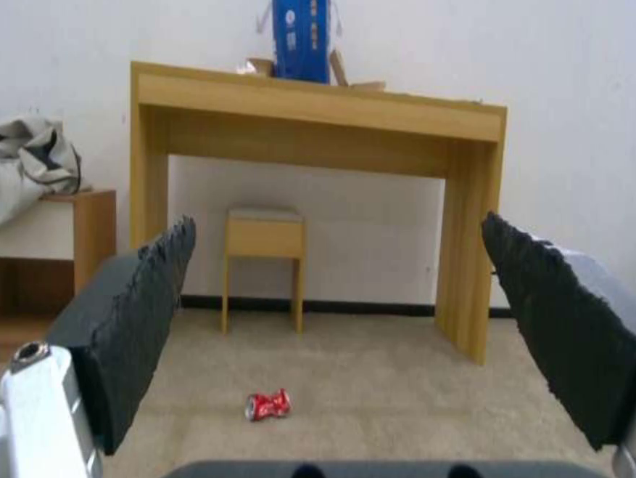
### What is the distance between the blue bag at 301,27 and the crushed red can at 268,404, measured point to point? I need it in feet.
3.3 ft

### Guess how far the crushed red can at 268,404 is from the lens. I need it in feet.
3.4 ft

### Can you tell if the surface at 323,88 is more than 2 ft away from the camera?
yes

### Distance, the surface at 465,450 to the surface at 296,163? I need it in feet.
3.6 ft

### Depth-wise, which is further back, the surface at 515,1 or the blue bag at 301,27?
the surface at 515,1

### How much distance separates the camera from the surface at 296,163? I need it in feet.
5.4 ft

